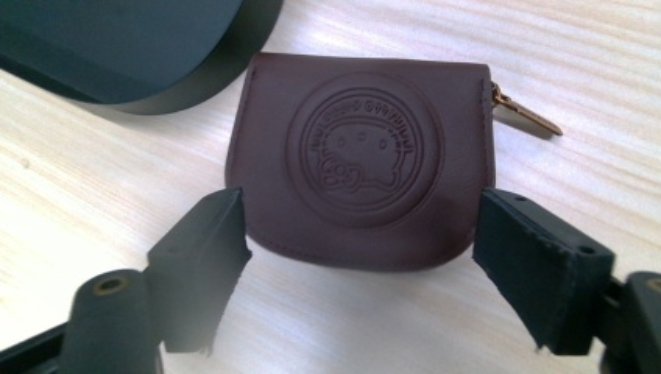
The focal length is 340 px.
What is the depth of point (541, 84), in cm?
14.6
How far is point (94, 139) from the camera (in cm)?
18.6
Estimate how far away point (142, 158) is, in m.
0.18
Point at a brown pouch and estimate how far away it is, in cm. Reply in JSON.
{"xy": [360, 155], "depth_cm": 13.4}
